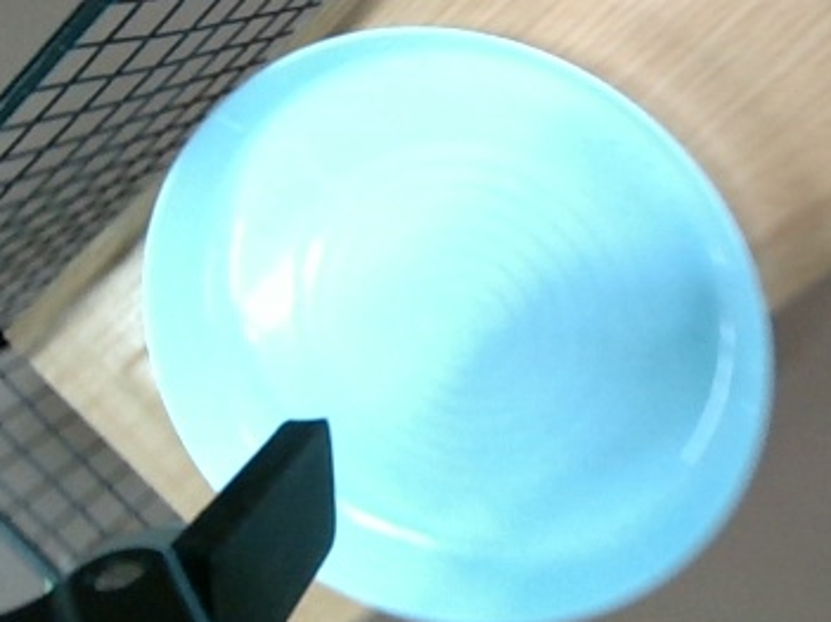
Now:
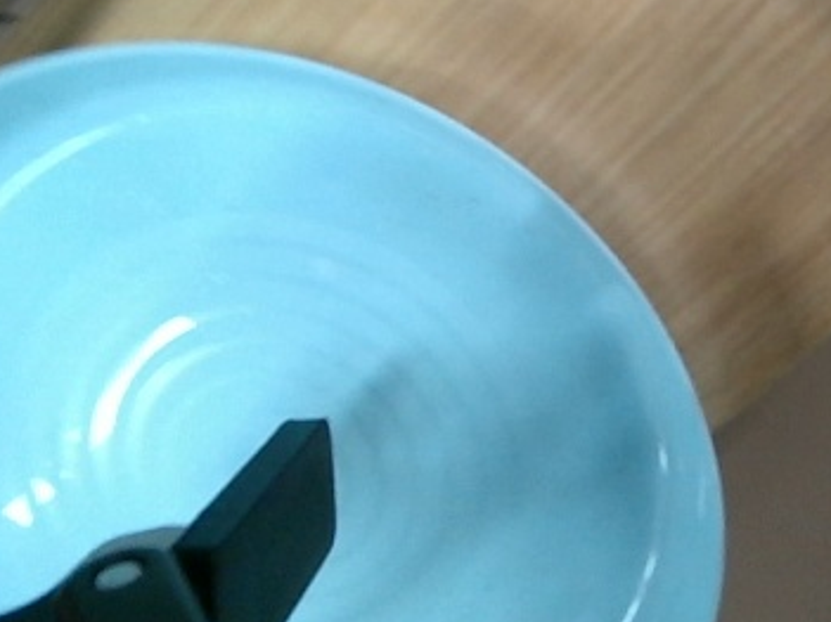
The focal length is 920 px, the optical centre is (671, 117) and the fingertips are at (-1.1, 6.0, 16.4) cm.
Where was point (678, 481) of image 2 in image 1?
[739, 350]
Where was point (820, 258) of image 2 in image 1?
out of view
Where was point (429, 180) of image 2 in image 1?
[585, 128]
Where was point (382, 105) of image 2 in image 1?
[560, 74]
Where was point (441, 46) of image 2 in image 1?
[598, 37]
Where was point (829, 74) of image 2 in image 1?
out of view
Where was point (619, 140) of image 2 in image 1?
[715, 107]
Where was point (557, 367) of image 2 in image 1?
[661, 264]
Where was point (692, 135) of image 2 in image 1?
[765, 107]
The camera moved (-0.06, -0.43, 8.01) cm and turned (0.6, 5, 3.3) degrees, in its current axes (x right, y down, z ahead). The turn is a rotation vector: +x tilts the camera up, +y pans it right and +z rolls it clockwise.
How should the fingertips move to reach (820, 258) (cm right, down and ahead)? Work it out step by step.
Same point in image 1: out of view, so can't triangulate
Depth: about 17.4 cm
Right of the camera = (x - centre x) * depth / focal length = (820 - 671) * 17.4 / 920 = 2.8 cm
Down from the camera = (y - centre y) * depth / focal length = (258 - 117) * 17.4 / 920 = 2.7 cm
From the fingertips = (right, down, depth) - fingertips = (2.8, 2.7, 17.4) - (-1.1, 6.0, 16.4) = (3.9, -3.3, 1.0) cm
If I closed now, would that point be between the fingertips? no
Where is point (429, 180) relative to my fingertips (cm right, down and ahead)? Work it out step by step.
Same point in image 1: (585, 128)
Lens distortion: small
Without the rotation = (585, 128) rotated by (-0.6, -5, -3.3) degrees = (504, 145)
Parallax in x = 504 - 429 = 75 px
Pixels from centre = 504 - 671 = -167 px
Depth = (focal length * move right - pixels from centre * move ahead) / parallax = (920 * (-0.06) - (-167) * 8.01) / 75 = (-55.2 - (-1337.67)) / 75 = 1282.47 / 75 = 17.1 cm
Right of the camera = (x - centre x) * depth / focal length = (429 - 671) * 17.1 / 920 = -4.5 cm
Down from the camera = (y - centre y) * depth / focal length = (180 - 117) * 17.1 / 920 = 1.2 cm
From the fingertips = (right, down, depth) - fingertips = (-4.5, 1.2, 17.1) - (-1.1, 6.0, 16.4) = (-3.4, -4.8, 0.7) cm
If I closed now, would that point be between the fingertips? no
